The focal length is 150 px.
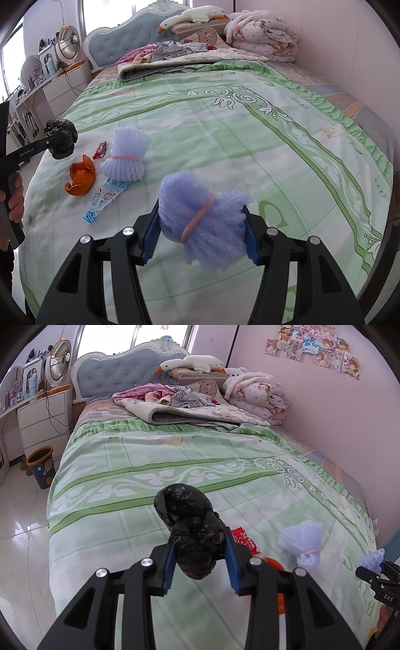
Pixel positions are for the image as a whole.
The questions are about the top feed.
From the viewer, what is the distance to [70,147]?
0.208 meters

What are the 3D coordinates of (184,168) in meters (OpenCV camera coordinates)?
(-0.024, 0.009, 0.218)

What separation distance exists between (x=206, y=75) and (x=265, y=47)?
865 millimetres

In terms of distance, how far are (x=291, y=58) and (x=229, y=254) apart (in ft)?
5.477

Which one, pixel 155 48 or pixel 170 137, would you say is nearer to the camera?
pixel 170 137

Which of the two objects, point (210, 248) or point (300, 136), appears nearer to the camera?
point (210, 248)

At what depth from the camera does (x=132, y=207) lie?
0.175m

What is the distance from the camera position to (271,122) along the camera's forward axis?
12.05 inches

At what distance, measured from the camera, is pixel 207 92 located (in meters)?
0.412

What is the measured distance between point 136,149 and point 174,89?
321 millimetres

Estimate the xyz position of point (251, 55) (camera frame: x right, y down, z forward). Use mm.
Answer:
(329, -697, 788)

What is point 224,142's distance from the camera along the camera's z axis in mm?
256

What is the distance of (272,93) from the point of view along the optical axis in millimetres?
426

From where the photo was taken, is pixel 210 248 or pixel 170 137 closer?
pixel 210 248

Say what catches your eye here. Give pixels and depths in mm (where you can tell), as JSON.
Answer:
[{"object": "pink rubber band", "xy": [197, 220]}, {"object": "blue-and-white printed wrapper", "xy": [106, 199], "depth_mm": 175}, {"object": "small red wrapper", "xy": [100, 150], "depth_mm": 243}]

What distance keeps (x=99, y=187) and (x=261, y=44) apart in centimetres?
139.1

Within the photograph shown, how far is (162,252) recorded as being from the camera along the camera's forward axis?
0.137 meters

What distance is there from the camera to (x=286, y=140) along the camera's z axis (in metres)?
0.264
